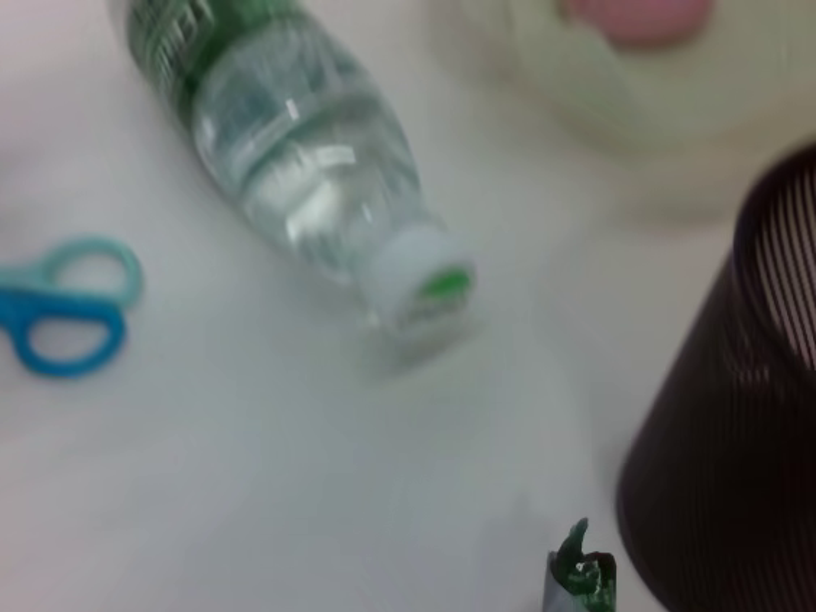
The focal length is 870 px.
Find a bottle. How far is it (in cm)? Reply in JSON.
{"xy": [300, 138], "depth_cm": 26.0}
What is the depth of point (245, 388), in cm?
27.3
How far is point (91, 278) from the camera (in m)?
0.298
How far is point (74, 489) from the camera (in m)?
0.254
